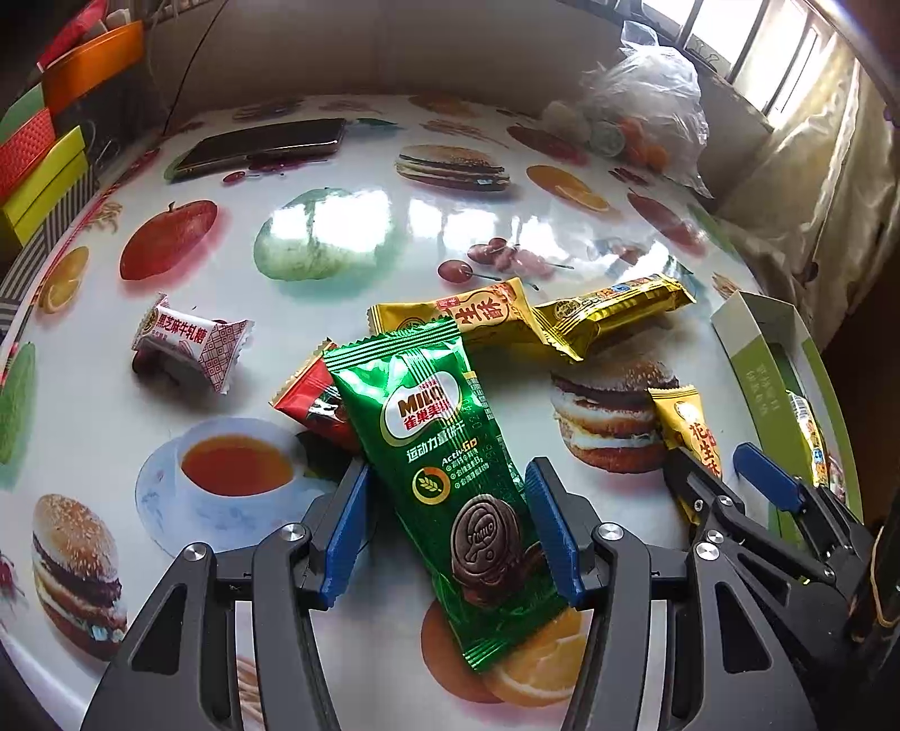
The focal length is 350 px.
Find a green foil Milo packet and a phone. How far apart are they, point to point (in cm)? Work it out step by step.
Green foil Milo packet: pixel (420, 415), depth ≈ 11.0 cm
Phone: pixel (310, 138), depth ≈ 22.6 cm
Gap in the image plane ≈ 24.1 cm
Depth gap = 22.6 - 11.0 = 11.6 cm
Distance = √(gap in the image plane² + depth gap²) = √(24.1² + 11.6²) = 26.7 cm
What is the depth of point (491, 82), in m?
0.345
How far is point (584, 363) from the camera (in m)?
0.166
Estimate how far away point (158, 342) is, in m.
0.116
